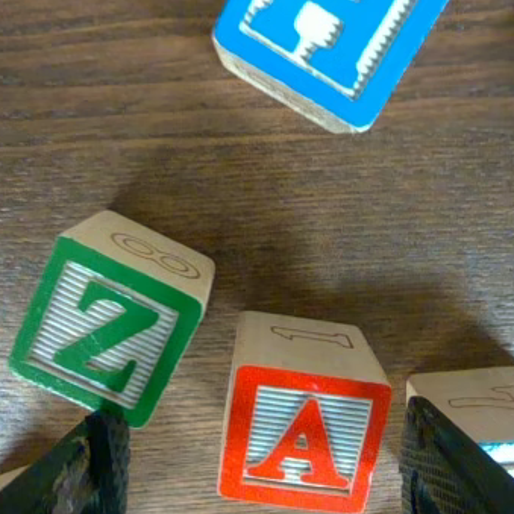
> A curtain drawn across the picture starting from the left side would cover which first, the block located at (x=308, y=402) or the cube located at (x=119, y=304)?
the cube
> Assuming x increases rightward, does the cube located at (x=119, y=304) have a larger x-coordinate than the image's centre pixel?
no
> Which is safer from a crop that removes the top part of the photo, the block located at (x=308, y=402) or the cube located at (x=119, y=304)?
the block
